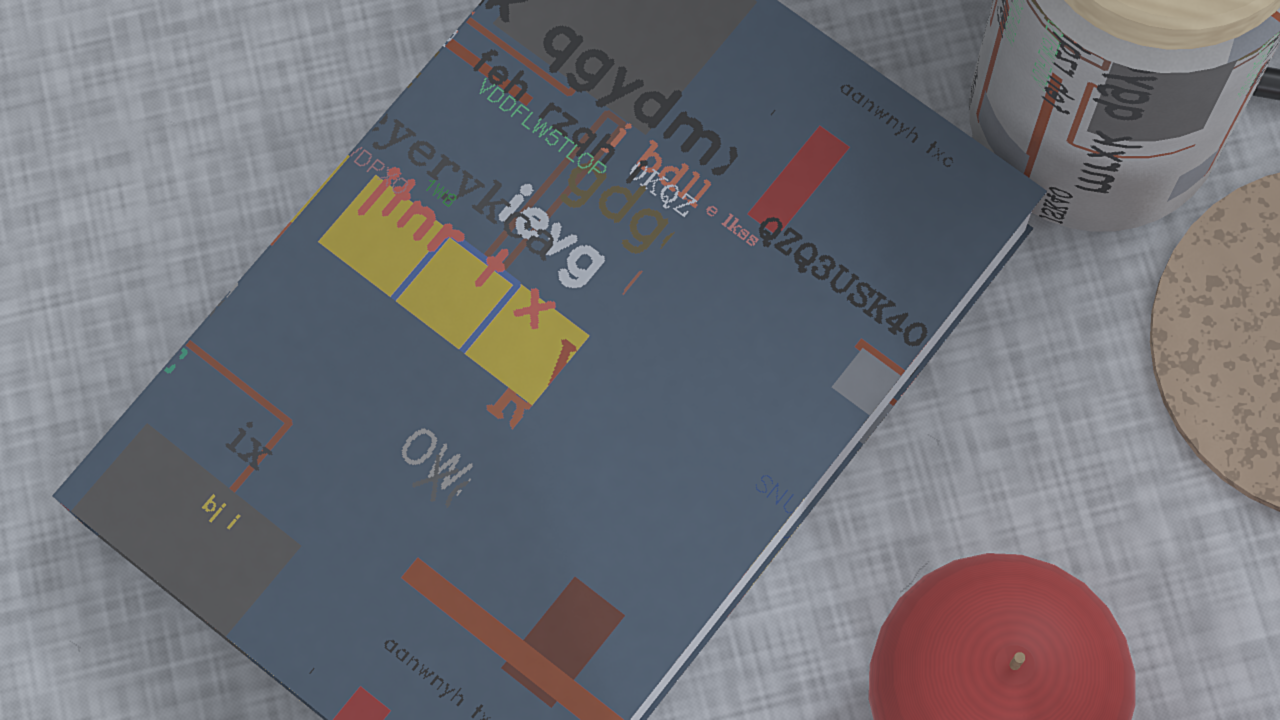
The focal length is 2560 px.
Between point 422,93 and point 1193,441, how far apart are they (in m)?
0.224

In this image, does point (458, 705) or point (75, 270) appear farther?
point (75, 270)

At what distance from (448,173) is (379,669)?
0.132 meters

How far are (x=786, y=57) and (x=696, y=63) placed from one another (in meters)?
0.024

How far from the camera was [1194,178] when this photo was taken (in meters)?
0.671

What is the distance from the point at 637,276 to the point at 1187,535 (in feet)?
0.524

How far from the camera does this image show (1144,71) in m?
0.586

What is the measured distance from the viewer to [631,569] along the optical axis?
64.3 cm

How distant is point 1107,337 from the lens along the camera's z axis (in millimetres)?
689

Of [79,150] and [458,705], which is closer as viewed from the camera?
[458,705]

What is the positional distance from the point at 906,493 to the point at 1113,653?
0.277ft

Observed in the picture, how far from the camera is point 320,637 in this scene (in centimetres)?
64.1

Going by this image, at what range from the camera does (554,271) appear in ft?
2.186

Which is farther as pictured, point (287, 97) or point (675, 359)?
point (287, 97)

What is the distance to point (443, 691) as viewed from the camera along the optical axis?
2.086 ft

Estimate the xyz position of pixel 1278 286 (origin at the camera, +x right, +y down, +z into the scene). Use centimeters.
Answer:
(17.1, -2.0, 68.7)

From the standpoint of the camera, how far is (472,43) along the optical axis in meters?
0.685

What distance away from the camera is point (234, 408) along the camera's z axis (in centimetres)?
65.8

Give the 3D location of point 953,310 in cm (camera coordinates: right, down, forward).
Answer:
(8.3, -1.3, 67.5)

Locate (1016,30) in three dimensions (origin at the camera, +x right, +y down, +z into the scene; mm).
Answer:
(91, -79, 616)

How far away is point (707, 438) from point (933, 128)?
0.339ft
